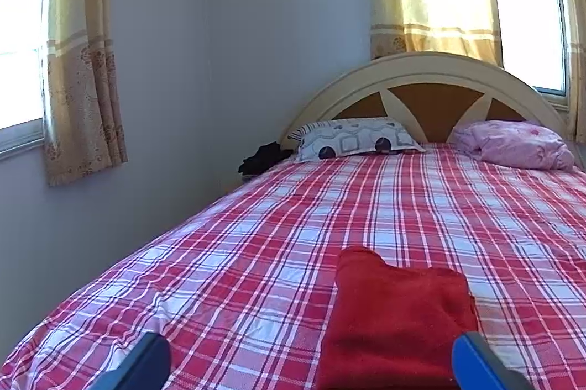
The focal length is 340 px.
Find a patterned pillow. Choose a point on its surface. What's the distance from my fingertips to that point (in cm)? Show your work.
Where the fingertips would meet: at (308, 326), depth ≈ 13.1 cm
Patterned pillow: at (348, 136), depth ≈ 151.8 cm
Ahead = object depth − fingertip depth = 151.8 − 13.1 = 138.7 cm
Right of the fingertips ≈ 18.1 cm
Down from the fingertips ≈ -50.7 cm
Straight-line distance = √(ahead² + right² + down²) = √(138.7² + 18.1² + (-50.7)²) = 148.8 cm
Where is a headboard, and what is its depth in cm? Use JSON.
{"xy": [430, 91], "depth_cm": 171.0}
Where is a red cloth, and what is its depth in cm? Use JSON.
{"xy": [397, 321], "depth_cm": 38.8}
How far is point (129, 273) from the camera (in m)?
0.624
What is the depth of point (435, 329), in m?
0.366
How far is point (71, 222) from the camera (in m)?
1.175
